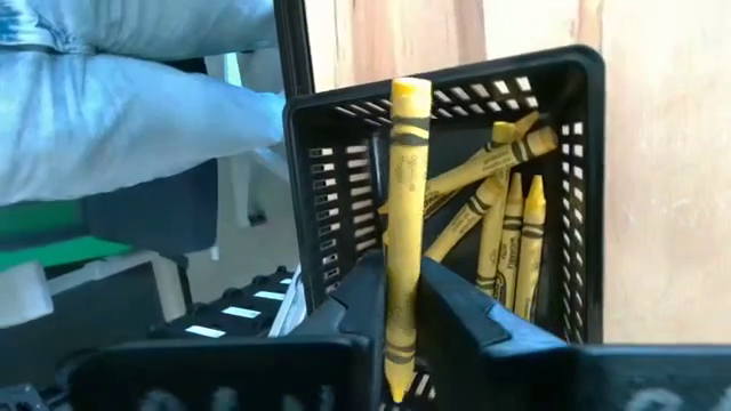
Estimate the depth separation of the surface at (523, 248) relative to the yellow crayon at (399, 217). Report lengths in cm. ~7.0cm
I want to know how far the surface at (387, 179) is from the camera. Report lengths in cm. ~19.4cm
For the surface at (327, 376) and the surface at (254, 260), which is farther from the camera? the surface at (254, 260)
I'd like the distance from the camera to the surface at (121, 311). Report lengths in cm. ~153.4cm
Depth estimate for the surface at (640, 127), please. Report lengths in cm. ~14.1cm
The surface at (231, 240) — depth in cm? ~142.4cm
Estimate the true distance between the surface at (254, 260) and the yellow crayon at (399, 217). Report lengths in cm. ~138.7cm
